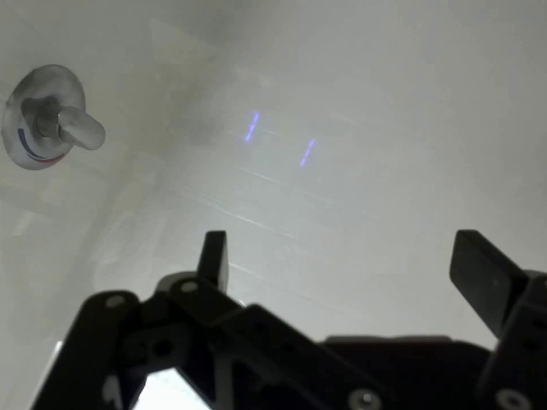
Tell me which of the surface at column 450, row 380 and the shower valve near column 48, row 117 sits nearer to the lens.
the surface at column 450, row 380
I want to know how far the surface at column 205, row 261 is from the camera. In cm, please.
13.1 cm
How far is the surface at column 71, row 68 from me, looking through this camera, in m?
0.690 m
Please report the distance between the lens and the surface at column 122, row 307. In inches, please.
4.1 in
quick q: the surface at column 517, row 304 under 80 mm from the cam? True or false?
false
